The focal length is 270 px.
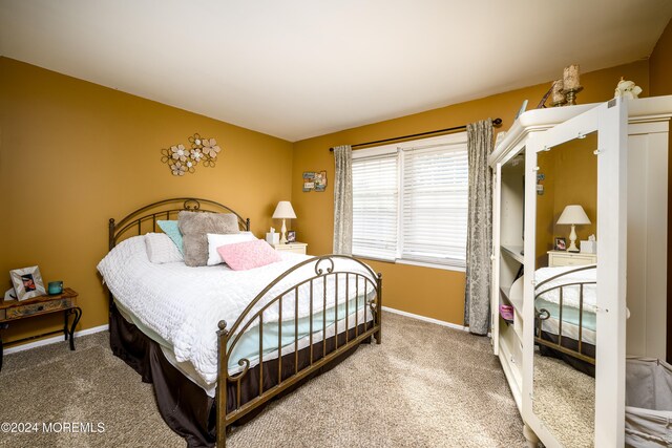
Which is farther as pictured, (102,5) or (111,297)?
(111,297)

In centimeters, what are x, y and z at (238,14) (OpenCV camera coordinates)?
(-63, -136, 174)

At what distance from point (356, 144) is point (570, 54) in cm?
238

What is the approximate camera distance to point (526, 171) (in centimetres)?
144

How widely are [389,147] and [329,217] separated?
4.52 ft

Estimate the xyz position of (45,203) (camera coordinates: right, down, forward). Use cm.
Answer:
(-267, -19, 246)

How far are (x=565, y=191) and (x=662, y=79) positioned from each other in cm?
159

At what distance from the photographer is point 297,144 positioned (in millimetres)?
4668

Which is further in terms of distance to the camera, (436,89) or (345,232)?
(345,232)

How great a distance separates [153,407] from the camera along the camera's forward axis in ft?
5.50

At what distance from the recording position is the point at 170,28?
6.15 feet

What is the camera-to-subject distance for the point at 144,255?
2561mm

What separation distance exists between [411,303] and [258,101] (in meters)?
3.05

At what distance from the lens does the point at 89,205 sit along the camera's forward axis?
270 cm

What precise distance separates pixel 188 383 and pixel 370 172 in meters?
3.13

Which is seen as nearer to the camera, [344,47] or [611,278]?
[611,278]

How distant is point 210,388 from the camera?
1.37 metres

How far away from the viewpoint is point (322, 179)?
4254mm

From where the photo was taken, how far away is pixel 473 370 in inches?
85.2

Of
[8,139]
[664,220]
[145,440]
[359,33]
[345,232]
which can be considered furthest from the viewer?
[345,232]

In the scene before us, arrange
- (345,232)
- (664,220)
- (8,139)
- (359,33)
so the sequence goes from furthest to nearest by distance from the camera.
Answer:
(345,232) > (8,139) > (359,33) > (664,220)

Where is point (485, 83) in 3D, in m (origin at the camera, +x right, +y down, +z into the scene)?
(1.44, -1.36, 2.58)

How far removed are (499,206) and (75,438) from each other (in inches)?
121
